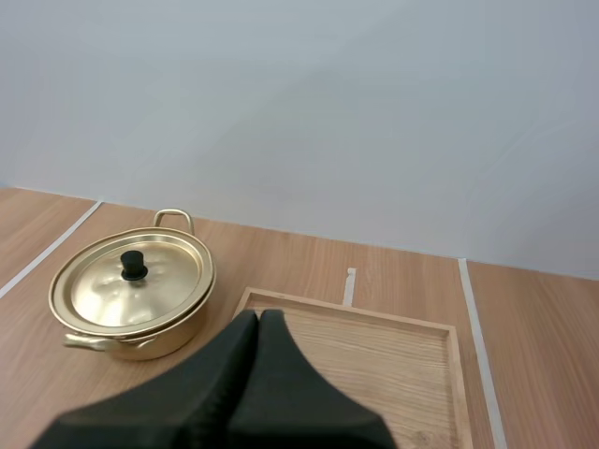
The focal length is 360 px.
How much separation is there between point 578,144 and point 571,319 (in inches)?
8.78

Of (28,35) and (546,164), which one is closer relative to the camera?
(546,164)

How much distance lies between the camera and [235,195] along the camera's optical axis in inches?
22.19

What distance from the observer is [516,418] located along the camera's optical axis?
36.6cm

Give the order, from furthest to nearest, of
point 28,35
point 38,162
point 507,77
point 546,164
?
point 38,162 → point 28,35 → point 546,164 → point 507,77

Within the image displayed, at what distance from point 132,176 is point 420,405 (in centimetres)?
52.2

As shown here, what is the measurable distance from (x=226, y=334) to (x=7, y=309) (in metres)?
0.504

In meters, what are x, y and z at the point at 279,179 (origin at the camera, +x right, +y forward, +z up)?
(-0.033, 0.526, 0.071)

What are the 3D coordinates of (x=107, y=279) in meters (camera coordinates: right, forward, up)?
(-0.212, 0.393, -0.056)

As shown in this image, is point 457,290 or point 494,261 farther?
point 494,261

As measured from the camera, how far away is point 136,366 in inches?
15.65

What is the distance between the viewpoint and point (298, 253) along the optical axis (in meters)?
0.550

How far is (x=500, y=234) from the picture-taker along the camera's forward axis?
50.6 centimetres

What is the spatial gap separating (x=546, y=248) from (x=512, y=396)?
22.6cm

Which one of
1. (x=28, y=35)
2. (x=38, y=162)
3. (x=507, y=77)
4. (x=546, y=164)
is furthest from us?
(x=38, y=162)

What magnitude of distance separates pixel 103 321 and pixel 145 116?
0.965ft

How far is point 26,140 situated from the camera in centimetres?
58.3

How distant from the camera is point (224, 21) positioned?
408mm

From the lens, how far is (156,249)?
442 millimetres

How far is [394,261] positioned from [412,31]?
305 millimetres

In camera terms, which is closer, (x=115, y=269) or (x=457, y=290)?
(x=115, y=269)

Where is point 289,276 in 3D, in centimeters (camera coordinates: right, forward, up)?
(-1.7, 51.1, -6.8)

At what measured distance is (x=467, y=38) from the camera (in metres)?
0.369
